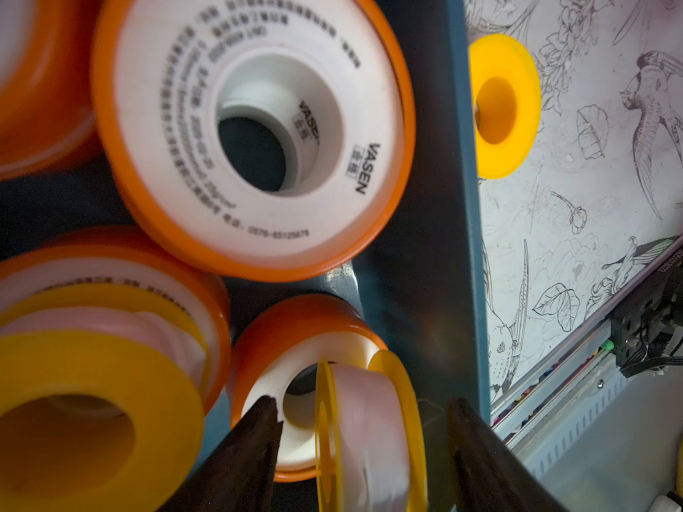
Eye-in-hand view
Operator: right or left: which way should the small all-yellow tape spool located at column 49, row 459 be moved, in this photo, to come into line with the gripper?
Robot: right
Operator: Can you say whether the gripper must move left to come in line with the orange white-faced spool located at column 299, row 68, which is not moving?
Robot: yes
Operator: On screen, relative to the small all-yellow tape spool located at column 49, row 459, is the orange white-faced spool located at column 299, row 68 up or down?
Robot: up
